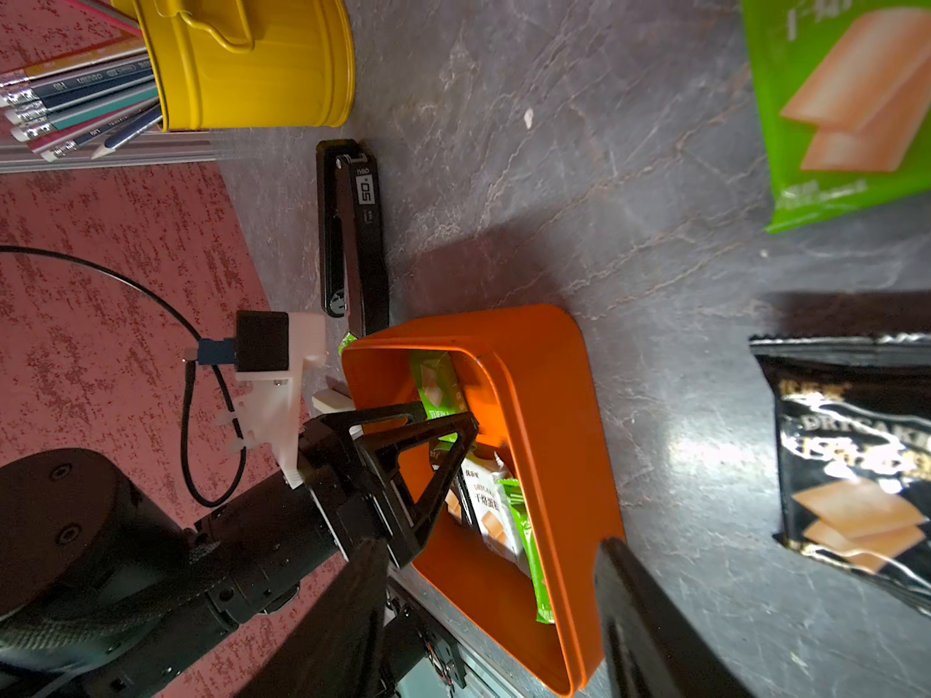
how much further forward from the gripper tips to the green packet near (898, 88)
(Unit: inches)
1.6 inches.
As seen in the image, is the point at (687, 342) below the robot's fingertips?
No.
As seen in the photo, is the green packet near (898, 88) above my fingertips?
Yes.
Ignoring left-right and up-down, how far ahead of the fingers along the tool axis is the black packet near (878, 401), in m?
0.027 metres.
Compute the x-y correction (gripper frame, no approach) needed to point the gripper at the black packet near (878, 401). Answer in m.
0.107 metres to the right / 0.026 metres up.
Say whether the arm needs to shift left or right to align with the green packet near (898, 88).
Right.
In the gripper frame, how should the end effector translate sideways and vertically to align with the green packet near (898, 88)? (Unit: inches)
3.6 inches to the right / 3.8 inches up.
